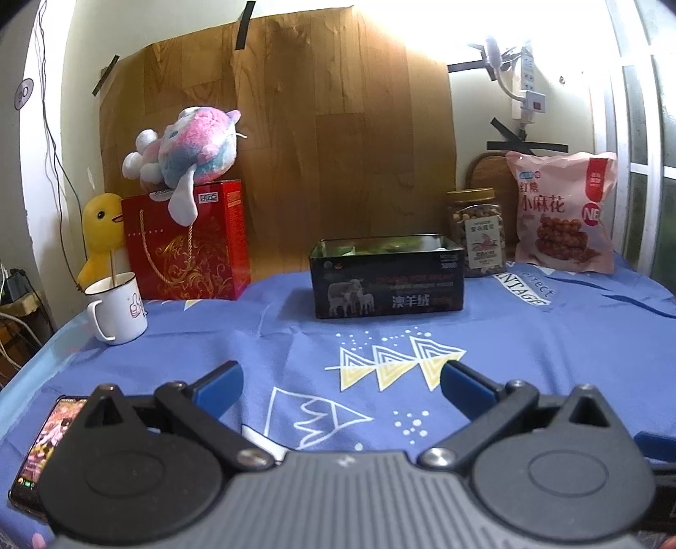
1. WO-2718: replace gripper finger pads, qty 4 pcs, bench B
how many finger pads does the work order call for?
4 pcs
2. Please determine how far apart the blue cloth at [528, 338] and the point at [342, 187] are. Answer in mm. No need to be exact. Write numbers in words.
Four hundred seven millimetres.
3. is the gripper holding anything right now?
No, the jaws are open and there's nothing between them.
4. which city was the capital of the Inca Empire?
Cusco
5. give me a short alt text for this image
A black gripper in front of a table with a blue patterned cloth, a mug, boxes, a jar and a pink snack bag.
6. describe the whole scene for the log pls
A table covered in a blue printed cloth has a white mug, a red gift box with a plush toy on top, a dark open box, a jar and a pink snack bag on it. A yellow duck-like toy sits at the left, and a brown wood-look board is taped up against the wall behind. The black gripper fills the bottom of the frame, with a lit phone at the left edge.
